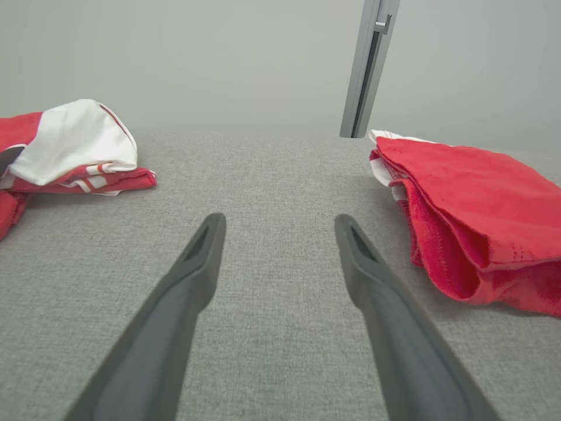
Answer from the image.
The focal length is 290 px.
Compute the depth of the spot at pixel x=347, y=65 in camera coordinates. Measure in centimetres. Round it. I'd say 59cm.
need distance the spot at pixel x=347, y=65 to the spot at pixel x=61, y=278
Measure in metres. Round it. About 0.61m apart.
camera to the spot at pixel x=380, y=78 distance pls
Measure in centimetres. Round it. Looks like 61cm.
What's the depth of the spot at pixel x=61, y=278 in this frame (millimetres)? Close to 193mm.
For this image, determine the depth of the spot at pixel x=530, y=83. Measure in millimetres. Around 590mm.
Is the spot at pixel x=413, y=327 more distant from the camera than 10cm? Nope.
